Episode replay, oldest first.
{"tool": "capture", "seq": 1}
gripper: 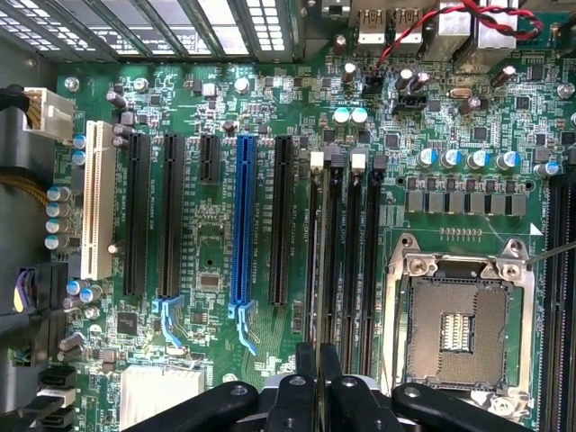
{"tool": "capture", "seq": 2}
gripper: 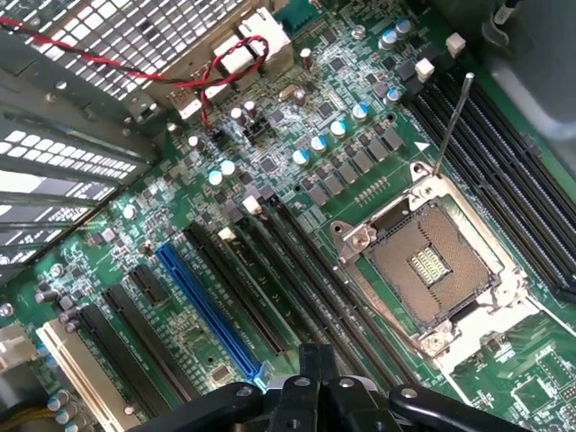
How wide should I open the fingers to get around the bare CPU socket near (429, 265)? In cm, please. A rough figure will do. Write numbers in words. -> Five centimetres
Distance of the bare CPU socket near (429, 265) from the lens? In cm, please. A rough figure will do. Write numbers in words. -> Twenty centimetres
